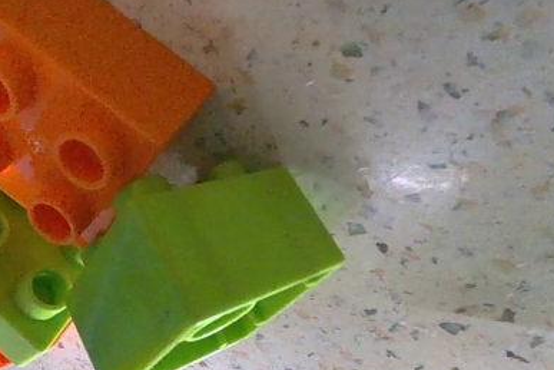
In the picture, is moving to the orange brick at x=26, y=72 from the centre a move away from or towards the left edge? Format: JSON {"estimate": "towards"}
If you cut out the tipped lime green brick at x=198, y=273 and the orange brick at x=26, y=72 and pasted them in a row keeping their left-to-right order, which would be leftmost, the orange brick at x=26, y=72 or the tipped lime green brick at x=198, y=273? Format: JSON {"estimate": "the orange brick"}
